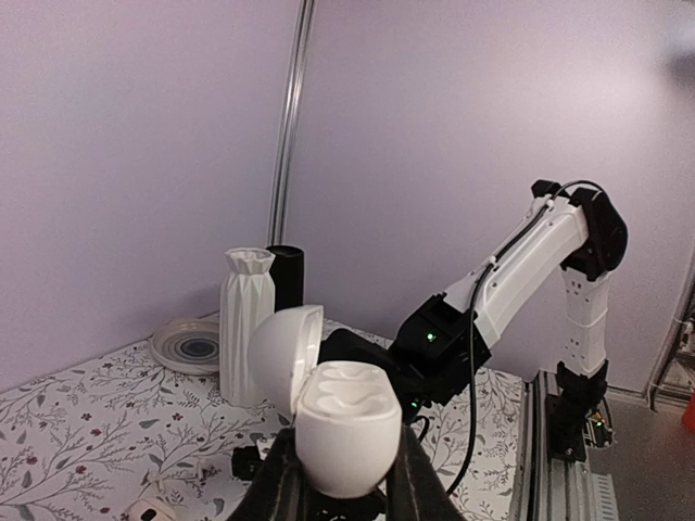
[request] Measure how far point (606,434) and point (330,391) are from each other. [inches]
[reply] ~27.6 inches.
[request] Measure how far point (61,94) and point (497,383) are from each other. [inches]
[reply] ~37.0 inches.
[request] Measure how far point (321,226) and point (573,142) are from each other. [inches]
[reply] ~24.9 inches.
